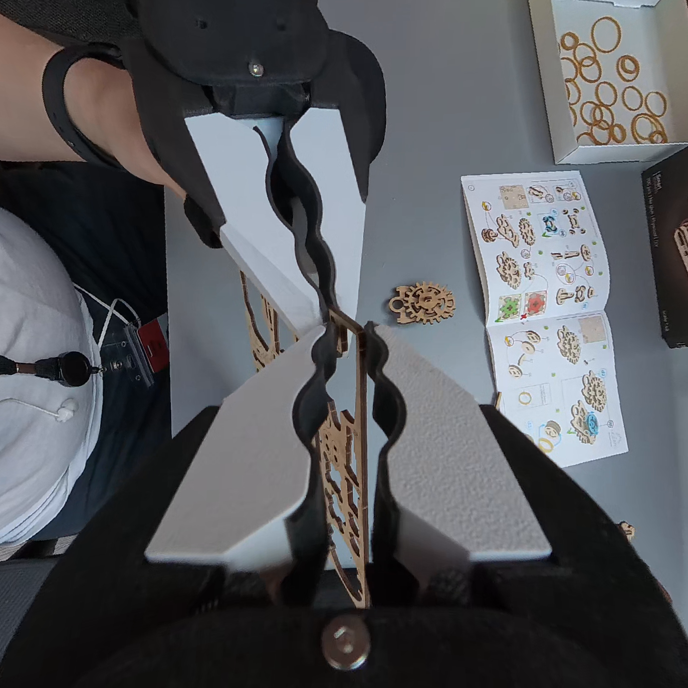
> How far is the spot at pixel [76, 14] from where the picture was taken in inches? Tell me briefly.
Looks like 41.5 inches.
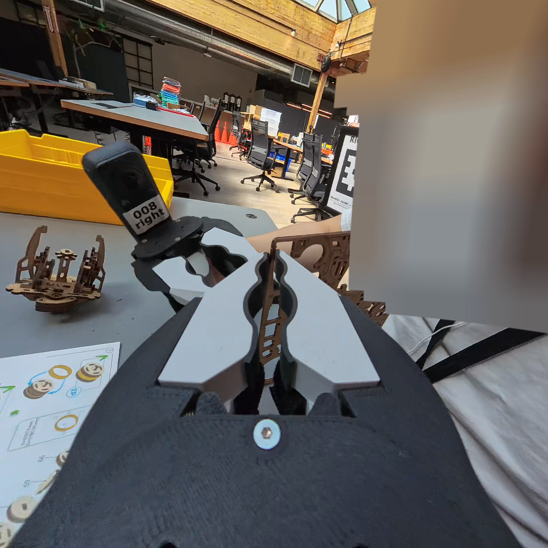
> How far is the spot at pixel [160, 116] from where the picture was taken in inches? Tell me briefly.
Looks like 70.7 inches.
